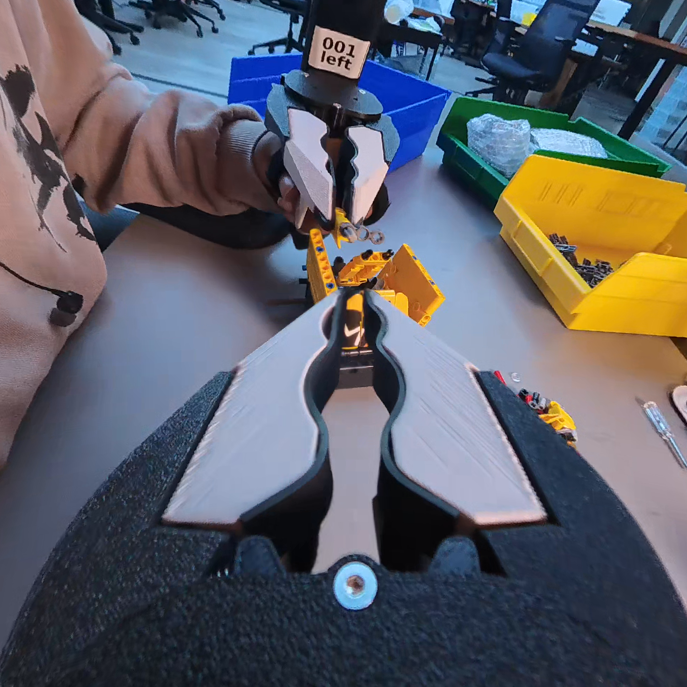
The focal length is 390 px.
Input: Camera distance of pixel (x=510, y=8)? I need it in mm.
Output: approx. 3439mm
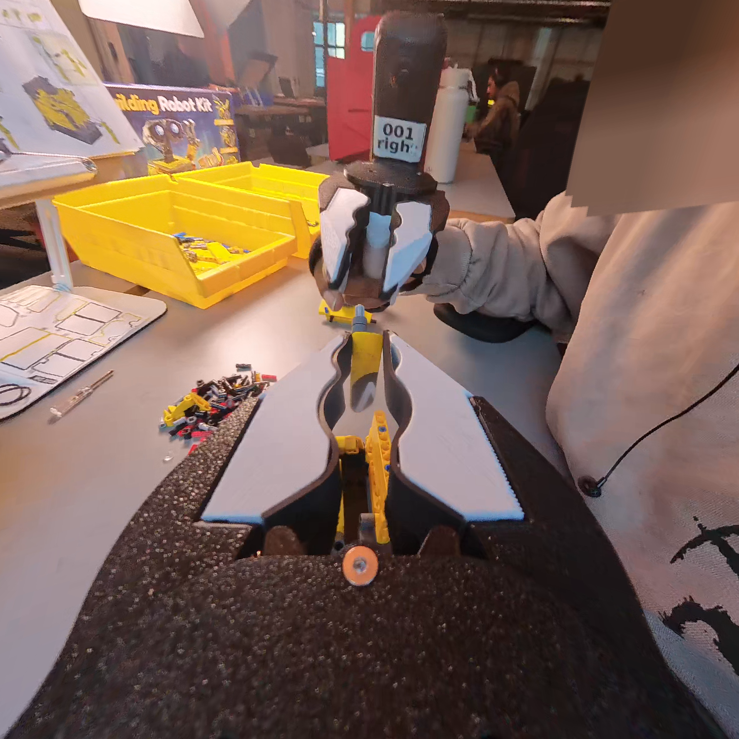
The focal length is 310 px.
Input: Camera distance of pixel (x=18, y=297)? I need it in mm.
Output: approx. 368mm
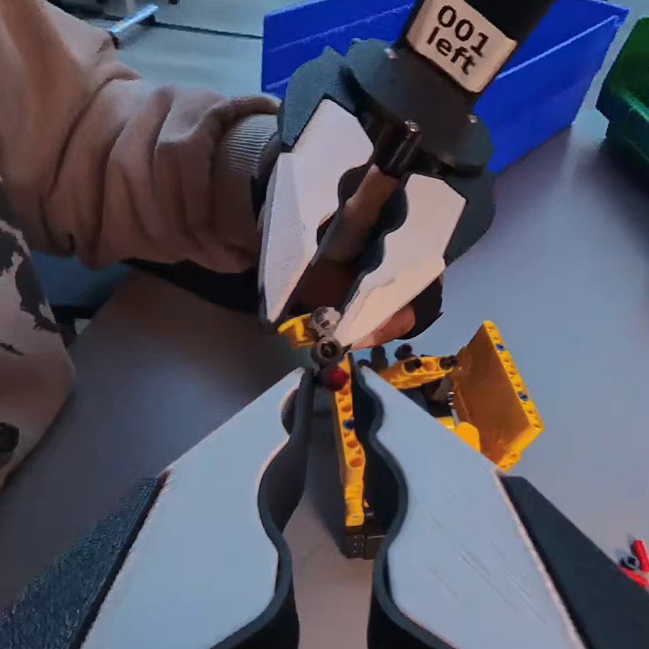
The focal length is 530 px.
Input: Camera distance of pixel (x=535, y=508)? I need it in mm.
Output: approx. 83mm
